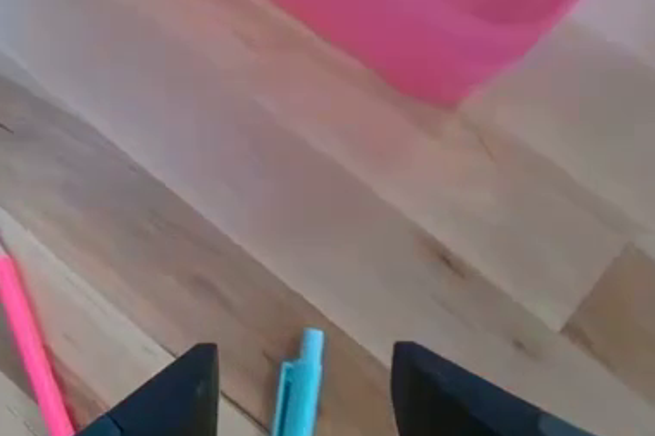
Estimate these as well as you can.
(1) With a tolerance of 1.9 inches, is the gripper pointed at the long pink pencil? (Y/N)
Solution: N
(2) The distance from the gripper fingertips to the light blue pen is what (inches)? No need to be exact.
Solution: 3 inches
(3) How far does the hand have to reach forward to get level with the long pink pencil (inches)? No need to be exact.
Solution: 3 inches
